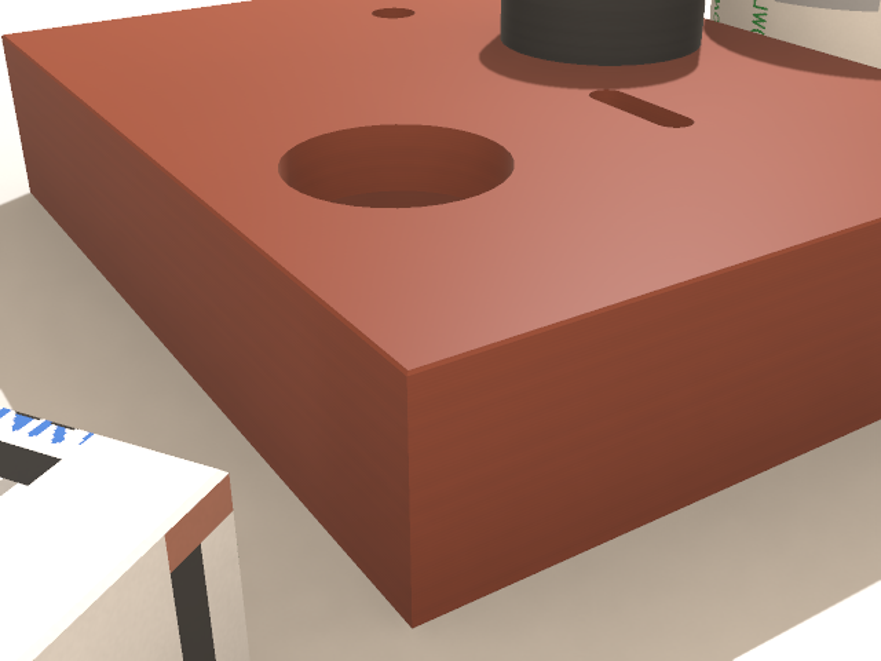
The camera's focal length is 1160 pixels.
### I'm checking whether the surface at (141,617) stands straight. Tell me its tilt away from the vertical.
0 deg

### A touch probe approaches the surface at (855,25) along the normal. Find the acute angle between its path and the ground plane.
3 deg

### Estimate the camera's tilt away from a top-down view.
61 deg

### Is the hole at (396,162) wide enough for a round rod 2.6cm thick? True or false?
True

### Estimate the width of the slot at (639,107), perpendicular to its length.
0.8cm

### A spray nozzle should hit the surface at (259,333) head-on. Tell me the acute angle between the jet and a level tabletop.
0 deg

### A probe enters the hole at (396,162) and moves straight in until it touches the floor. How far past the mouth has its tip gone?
1.4cm

